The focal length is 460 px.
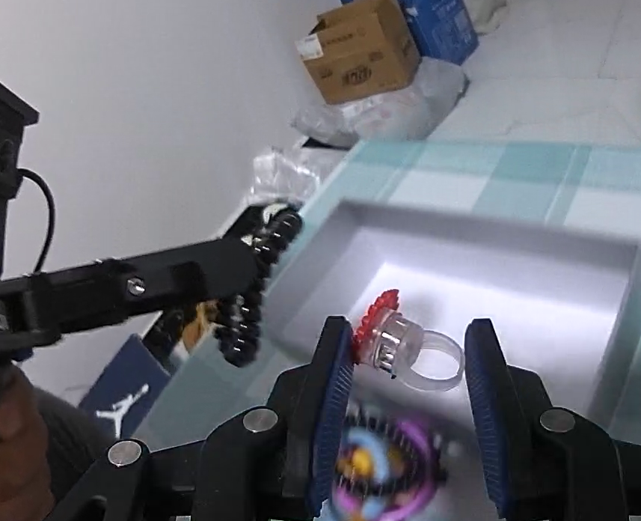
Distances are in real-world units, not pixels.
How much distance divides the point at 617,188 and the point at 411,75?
38.44 inches

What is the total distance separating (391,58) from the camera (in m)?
1.067

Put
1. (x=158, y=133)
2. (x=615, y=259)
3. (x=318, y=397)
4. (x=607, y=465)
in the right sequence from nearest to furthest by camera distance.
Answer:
(x=607, y=465) < (x=318, y=397) < (x=615, y=259) < (x=158, y=133)

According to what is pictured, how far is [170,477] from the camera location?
0.075 metres

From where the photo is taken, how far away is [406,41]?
112.0 cm

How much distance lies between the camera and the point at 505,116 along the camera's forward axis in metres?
1.042

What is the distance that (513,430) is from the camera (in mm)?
76

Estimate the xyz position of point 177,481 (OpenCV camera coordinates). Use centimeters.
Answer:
(-2.7, 4.0, 7.4)

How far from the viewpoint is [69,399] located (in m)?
0.973

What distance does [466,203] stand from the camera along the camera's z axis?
316 mm

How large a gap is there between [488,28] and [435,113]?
0.560m

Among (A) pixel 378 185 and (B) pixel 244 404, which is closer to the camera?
(B) pixel 244 404

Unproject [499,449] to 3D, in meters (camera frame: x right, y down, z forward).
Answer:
(0.031, 0.035, 0.074)

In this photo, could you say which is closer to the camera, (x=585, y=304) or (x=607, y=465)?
(x=607, y=465)

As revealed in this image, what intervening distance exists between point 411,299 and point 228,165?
3.236 ft

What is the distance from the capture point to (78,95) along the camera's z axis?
889 mm

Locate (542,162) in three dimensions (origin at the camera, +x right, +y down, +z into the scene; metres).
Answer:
(0.159, -0.070, 0.301)

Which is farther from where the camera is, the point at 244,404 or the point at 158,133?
the point at 158,133

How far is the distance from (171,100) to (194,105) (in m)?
0.063

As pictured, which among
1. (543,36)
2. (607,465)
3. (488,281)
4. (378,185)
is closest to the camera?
(607,465)

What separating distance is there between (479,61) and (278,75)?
622 mm

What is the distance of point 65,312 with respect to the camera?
109 mm

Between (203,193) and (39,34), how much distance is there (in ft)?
1.906
